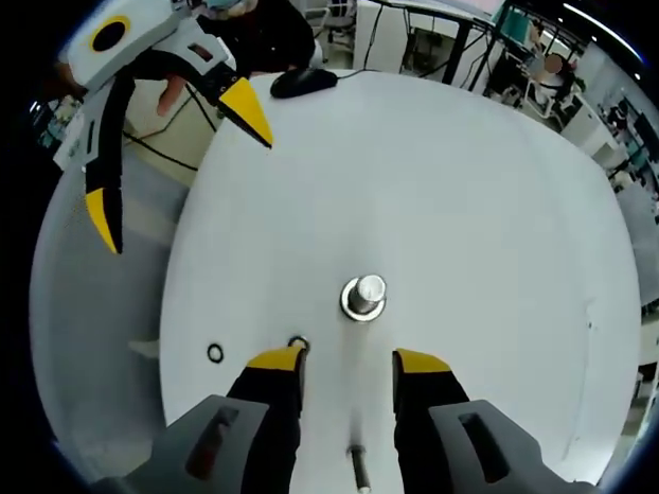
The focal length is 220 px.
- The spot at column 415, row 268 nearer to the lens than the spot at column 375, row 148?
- Yes.
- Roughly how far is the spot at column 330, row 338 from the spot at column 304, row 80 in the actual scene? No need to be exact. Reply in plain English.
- The segment joining the spot at column 330, row 338 and the spot at column 304, row 80 has a length of 349 millimeters.
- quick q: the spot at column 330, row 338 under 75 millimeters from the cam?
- No.
